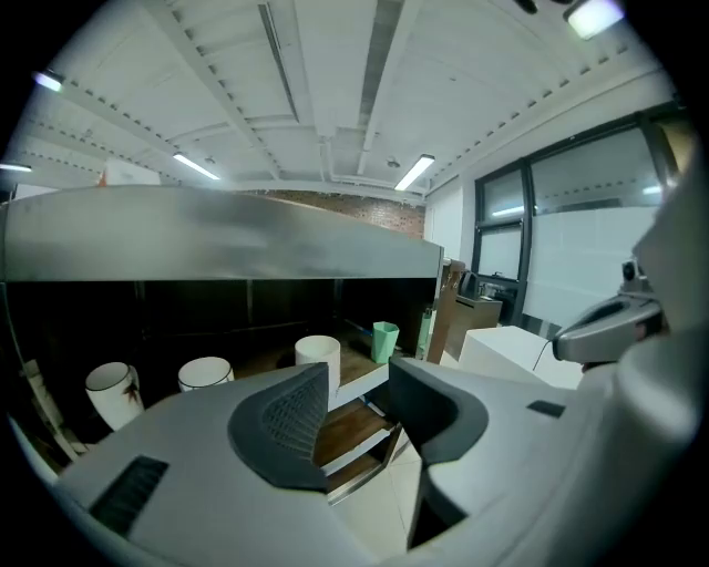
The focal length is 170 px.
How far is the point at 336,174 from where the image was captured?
294.0cm

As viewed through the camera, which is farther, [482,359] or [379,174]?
[379,174]

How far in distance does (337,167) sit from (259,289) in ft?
10.571

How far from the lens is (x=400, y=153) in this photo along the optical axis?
7.660 feet

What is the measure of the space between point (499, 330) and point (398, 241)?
1.598 metres

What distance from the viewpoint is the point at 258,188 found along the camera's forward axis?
3023 mm

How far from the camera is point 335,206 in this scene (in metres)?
3.399

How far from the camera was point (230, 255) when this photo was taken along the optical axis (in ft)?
0.401

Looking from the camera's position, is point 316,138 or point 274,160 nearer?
point 316,138

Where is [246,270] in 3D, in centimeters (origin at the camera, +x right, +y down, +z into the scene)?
(-9.8, -1.0, 13.3)

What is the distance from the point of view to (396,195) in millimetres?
3454

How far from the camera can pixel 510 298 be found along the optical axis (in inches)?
74.73

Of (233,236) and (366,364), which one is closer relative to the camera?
(233,236)

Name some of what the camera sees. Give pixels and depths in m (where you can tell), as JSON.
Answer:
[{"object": "plain white cylindrical cup", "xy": [320, 356]}, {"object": "pale green faceted cup", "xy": [383, 339], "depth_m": 0.382}]

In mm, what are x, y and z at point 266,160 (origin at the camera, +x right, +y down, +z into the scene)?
(-1599, -2173, 2366)

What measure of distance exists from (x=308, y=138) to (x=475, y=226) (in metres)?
3.033

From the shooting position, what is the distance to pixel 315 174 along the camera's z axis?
3.138m

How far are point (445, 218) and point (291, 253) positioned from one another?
345.7 cm
